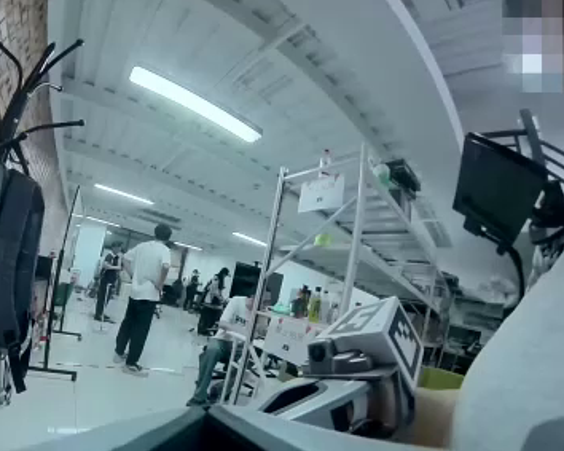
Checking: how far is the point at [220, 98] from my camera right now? About 232.9 cm
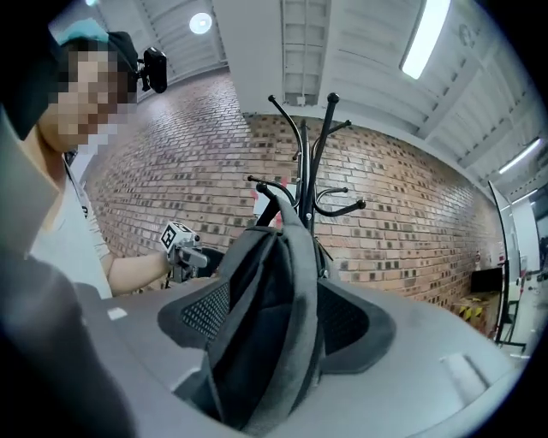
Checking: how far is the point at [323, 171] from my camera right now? About 80.4 cm
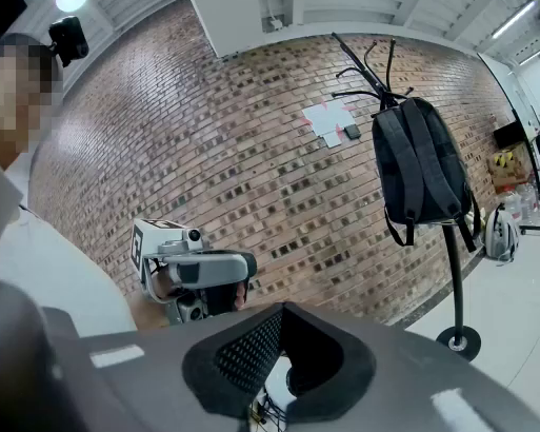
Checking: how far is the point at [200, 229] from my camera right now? About 95.6 cm
